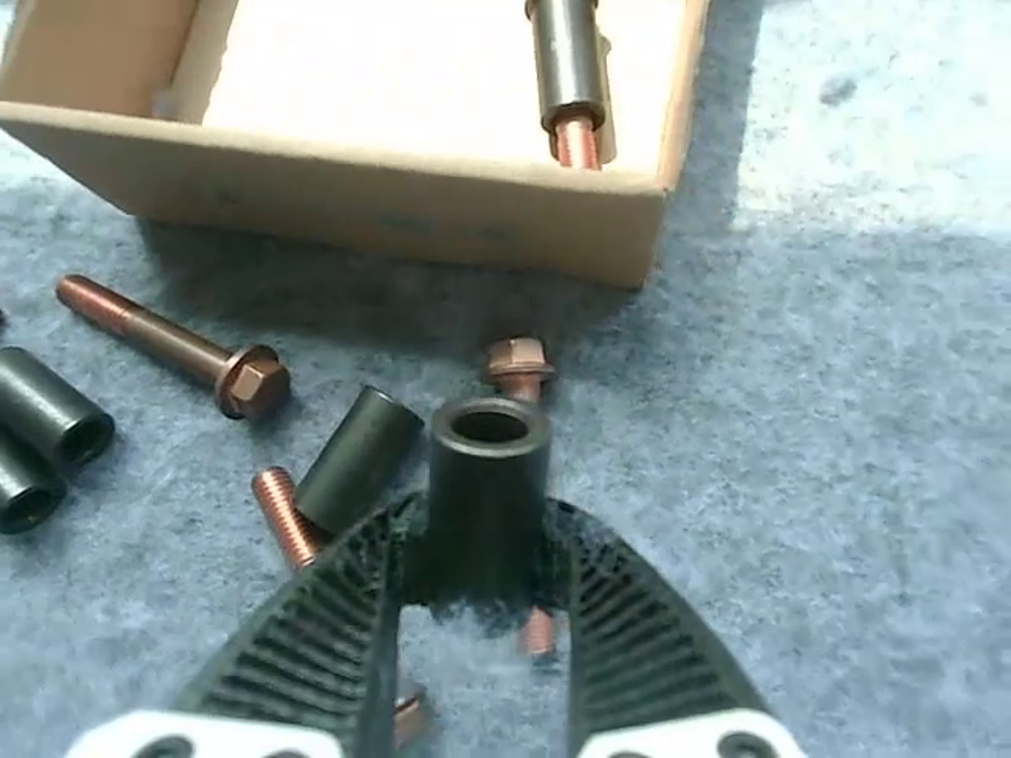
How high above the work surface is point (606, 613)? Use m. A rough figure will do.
0.09 metres
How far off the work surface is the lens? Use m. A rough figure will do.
0.18 metres
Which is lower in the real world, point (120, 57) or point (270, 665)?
Point (120, 57)
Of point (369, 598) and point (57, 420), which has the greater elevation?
Point (369, 598)
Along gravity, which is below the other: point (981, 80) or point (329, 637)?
Point (981, 80)
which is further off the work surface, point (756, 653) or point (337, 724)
Point (337, 724)
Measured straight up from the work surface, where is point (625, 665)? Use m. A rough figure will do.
0.09 metres
